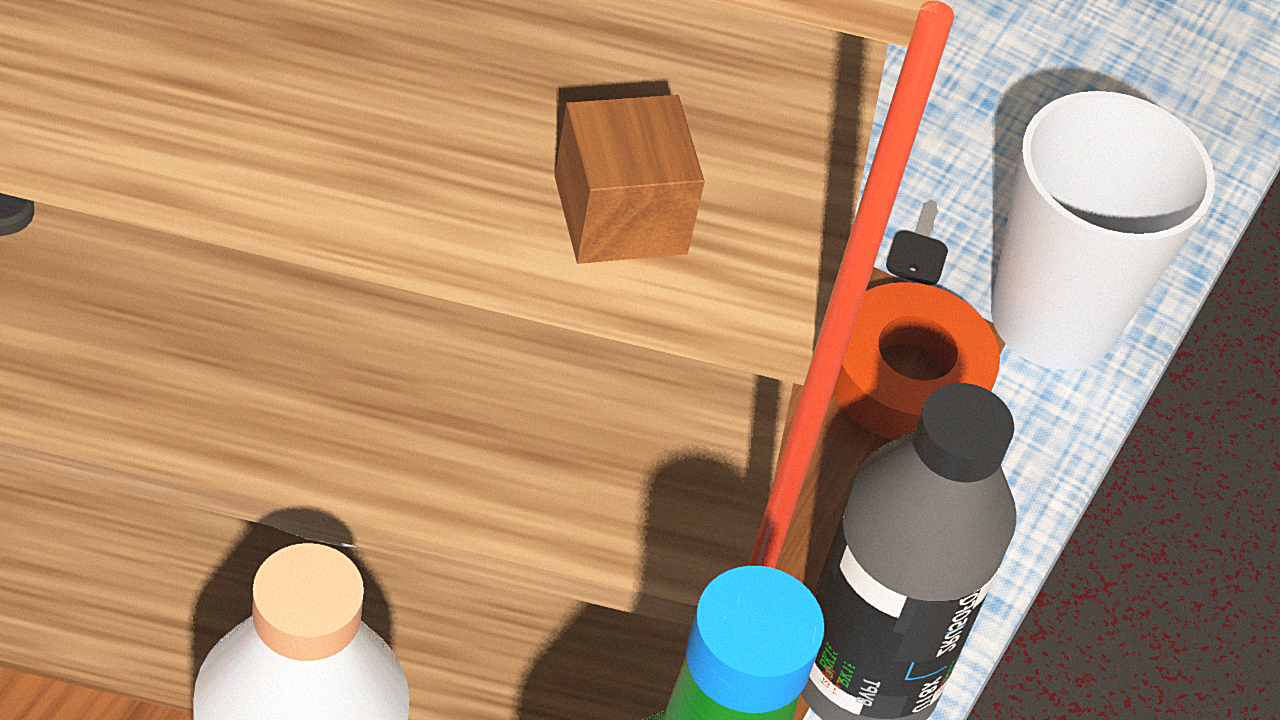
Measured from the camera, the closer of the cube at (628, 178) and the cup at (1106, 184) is the cube.
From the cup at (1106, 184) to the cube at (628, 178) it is 16 inches.
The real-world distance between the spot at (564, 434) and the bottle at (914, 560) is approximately 5 inches.
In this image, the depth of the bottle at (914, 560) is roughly 33 inches.
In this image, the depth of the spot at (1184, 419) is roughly 84 inches.
